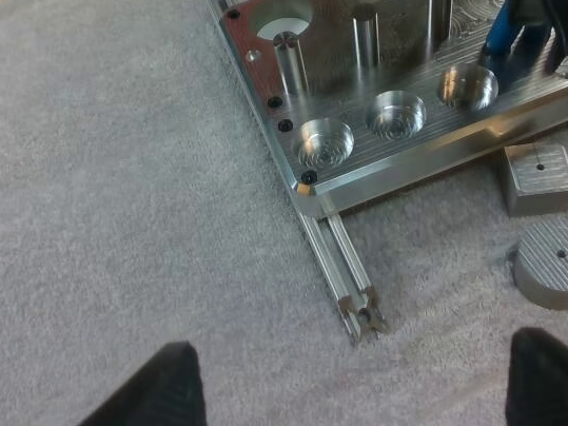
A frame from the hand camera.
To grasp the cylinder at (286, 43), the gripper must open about 0.016 metres.
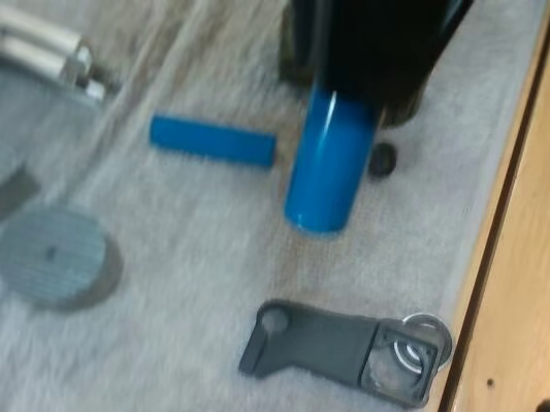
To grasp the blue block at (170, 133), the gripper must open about 0.017 metres.
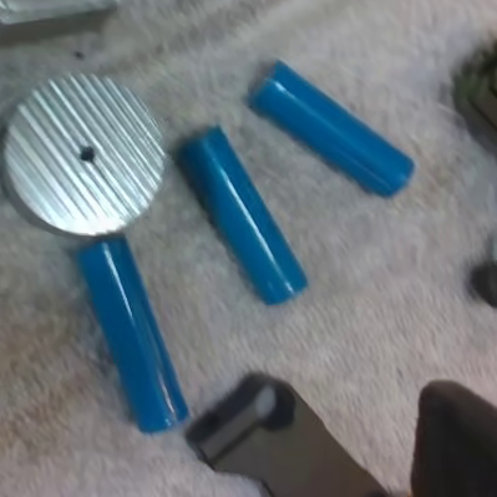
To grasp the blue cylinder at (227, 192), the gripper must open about 0.018 metres.
